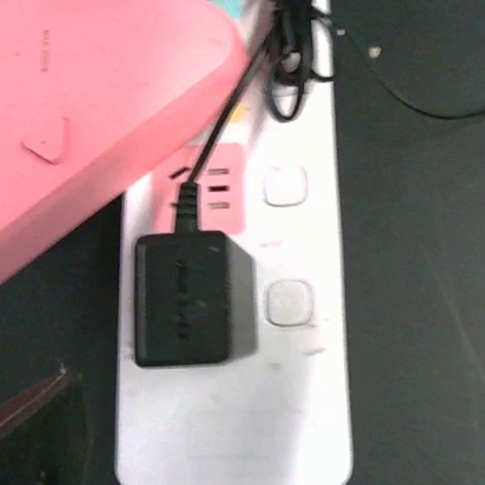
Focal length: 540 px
How far forward must the end effector still travel before its fingertips come level with the large pink triangular multi-outlet block @ (35, 96) (inches)? No need to be exact. Leave out the unit.
4
Which is nearer the gripper, the long white power strip @ (297, 434) or the black adapter plug @ (194, 300)?
black adapter plug
Which side of the fingers is the large pink triangular multi-outlet block @ (35, 96) on, and how far over (inches)? No need to be exact.
left 3
Am I supposed to move up or down in my camera frame to point at the large pink triangular multi-outlet block @ (35, 96)?
up
